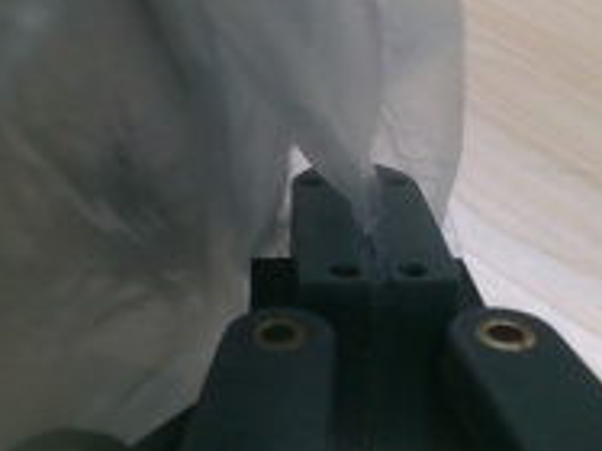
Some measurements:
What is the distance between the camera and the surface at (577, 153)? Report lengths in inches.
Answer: 10.8 in
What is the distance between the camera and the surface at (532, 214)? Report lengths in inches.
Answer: 10.6 in
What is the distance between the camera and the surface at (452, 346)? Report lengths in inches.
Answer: 2.9 in
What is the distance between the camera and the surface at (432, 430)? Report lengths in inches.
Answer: 3.4 in
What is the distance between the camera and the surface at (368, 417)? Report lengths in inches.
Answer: 3.5 in
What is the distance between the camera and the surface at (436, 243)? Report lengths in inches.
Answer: 3.7 in
